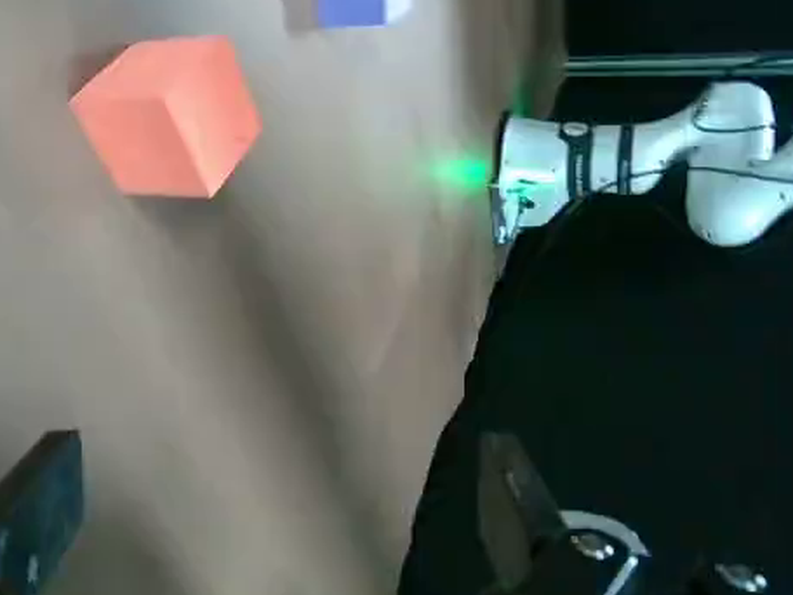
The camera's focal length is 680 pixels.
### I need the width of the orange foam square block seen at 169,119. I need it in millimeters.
86 millimeters wide.

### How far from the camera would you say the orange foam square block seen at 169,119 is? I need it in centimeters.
31.5 centimeters.

